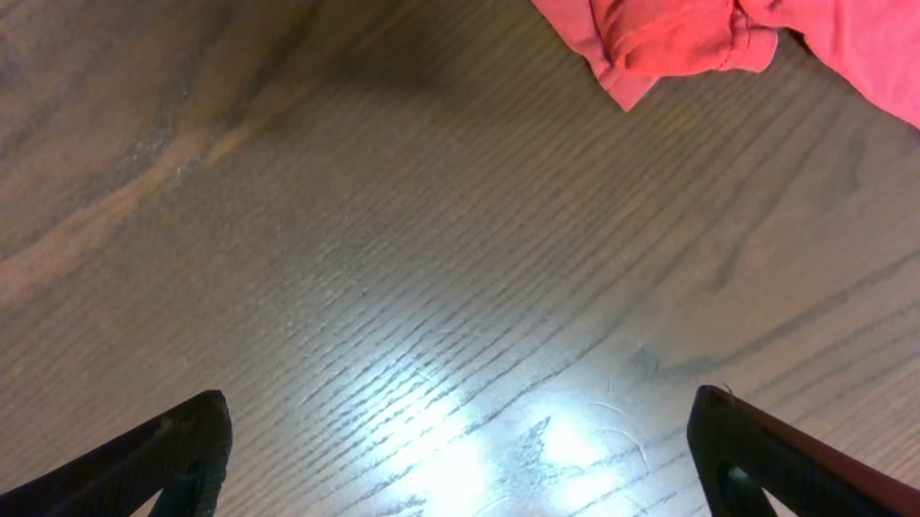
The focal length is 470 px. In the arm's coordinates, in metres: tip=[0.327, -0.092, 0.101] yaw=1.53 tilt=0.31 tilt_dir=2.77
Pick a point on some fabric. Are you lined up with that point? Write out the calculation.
Fabric: at (647, 40)
Spot straight below the gripper: (430, 301)
Error right in the image ≈ 0.086 m
Error up in the image ≈ 0.108 m
Image right, in the arm's axes = (cos(yaw), sin(yaw)) = (cos(1.53), sin(1.53)) = (0.041, 0.999)
Image up, in the arm's axes = (-sin(yaw), cos(yaw)) = (-0.999, 0.041)
Move = error right × image right + error up × image up = 0.086 × (0.041, 0.999) + 0.108 × (-0.999, 0.041) = (-0.104, 0.090) m
Goal = tip + move = (0.327, -0.092) + (-0.104, 0.090) = (0.223, -0.002) m
Distance to move = √((-0.104)² + 0.090²) = 0.138 m
Lined up (within 0.02 m)? 0.138 ≥ 0.02, so no
